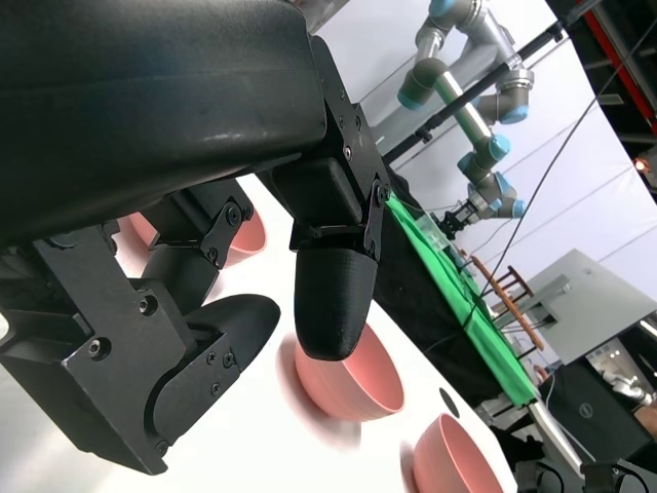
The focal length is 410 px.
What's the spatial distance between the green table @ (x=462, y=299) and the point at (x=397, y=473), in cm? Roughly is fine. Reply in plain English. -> The estimated distance from the point at (x=397, y=473) to the green table @ (x=462, y=299) is 74 centimeters.
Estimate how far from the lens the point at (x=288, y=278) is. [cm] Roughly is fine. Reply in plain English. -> The point at (x=288, y=278) lies at roughly 49 centimeters from the camera.
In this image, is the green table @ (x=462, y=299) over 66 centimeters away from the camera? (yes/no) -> yes
